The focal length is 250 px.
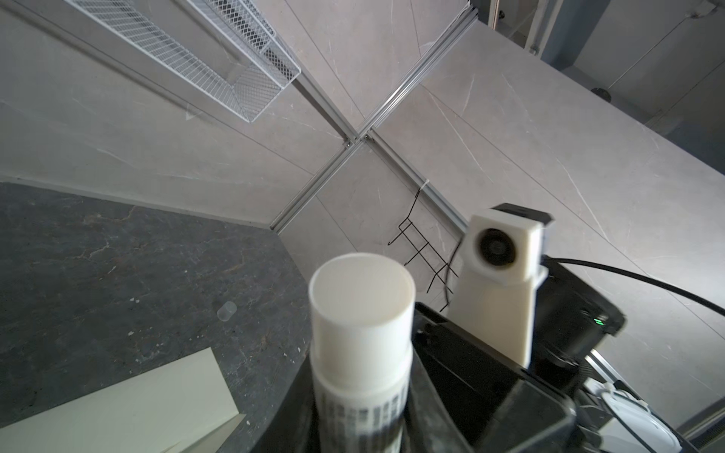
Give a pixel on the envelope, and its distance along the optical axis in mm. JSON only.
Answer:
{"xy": [117, 408], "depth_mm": 296}

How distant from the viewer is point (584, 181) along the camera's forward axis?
63.6cm

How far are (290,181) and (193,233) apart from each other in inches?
12.77

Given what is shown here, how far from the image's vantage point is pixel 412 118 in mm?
835

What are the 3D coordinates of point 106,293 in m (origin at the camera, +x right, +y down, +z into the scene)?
(-0.371, 0.108, 0.367)

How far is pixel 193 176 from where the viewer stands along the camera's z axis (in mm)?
590

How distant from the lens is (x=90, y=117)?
404 millimetres

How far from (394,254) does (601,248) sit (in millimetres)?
507

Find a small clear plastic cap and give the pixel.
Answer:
(227, 312)

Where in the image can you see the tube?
(361, 313)

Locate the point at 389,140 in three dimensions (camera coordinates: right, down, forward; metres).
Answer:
(0.094, -0.233, 0.853)

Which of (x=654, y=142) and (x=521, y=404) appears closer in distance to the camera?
(x=521, y=404)

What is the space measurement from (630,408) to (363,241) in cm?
63.7

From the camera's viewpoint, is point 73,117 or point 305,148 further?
point 305,148

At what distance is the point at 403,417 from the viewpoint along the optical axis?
0.221 feet

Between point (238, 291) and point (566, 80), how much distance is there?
3.203 feet

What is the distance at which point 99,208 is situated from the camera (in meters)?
0.447

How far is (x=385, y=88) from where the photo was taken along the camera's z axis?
32.10 inches

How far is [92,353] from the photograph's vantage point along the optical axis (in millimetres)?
312

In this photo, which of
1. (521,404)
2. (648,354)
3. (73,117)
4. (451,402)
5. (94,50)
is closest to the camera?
(521,404)
